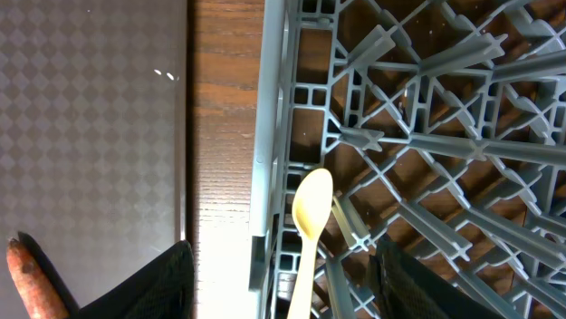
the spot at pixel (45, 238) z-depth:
26.3 centimetres
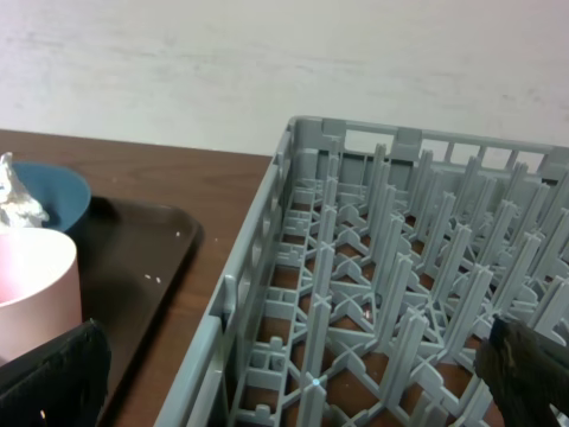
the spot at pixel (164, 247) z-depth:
39.6 centimetres
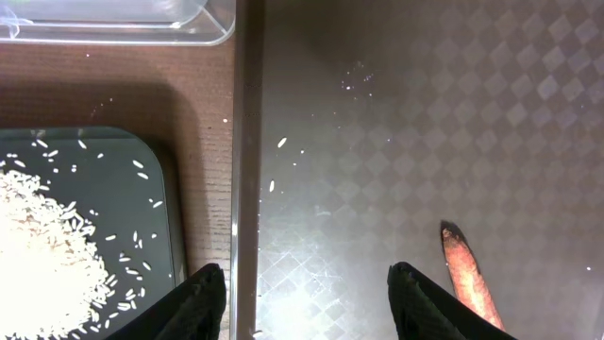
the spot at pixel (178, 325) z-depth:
6.3 centimetres
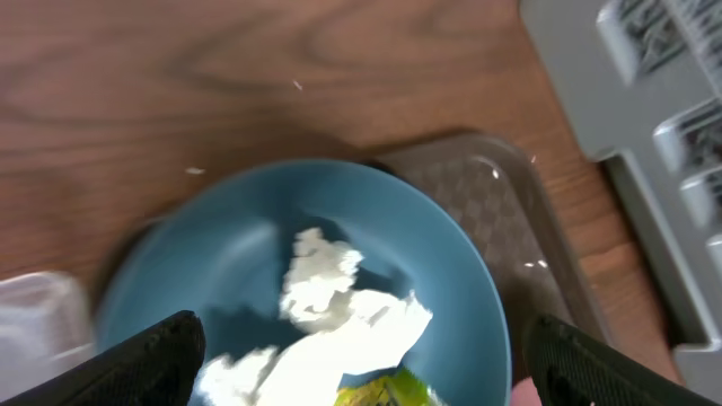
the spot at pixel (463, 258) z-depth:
21.0 centimetres
